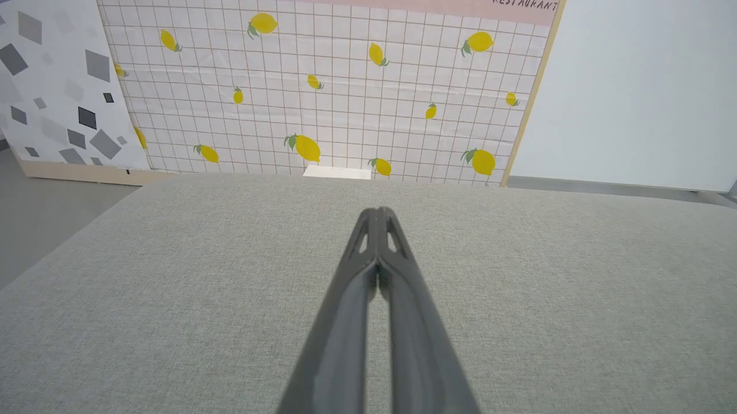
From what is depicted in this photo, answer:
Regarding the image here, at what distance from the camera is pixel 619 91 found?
969 mm

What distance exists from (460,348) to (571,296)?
4.98 inches

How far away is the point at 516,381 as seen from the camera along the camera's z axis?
0.19 meters

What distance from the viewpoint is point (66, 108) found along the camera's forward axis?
89.5cm

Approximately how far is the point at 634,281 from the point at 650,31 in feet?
3.58

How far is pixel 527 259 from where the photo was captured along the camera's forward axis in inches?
11.46

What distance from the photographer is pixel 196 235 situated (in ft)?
0.99

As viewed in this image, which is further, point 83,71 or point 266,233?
point 83,71

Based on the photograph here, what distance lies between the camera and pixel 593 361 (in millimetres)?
200

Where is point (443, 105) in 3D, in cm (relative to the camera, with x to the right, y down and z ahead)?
(23.3, -27.8, 85.6)

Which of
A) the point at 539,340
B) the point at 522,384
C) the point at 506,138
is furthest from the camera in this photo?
the point at 506,138

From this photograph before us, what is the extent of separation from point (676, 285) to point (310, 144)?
0.88 m

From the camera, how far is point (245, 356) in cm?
19.5

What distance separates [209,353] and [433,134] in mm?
840

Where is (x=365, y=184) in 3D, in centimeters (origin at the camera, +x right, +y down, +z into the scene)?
(-0.3, -1.8, 42.8)

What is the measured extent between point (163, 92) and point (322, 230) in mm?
881

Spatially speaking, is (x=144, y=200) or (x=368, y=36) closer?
(x=144, y=200)

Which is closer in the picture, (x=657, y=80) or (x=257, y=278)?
(x=257, y=278)

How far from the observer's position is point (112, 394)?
0.17 metres

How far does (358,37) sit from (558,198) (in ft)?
2.11

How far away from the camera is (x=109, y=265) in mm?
261

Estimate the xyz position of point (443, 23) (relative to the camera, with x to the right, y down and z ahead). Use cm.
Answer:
(20.5, -46.7, 74.8)

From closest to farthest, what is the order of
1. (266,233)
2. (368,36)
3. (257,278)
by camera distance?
1. (257,278)
2. (266,233)
3. (368,36)
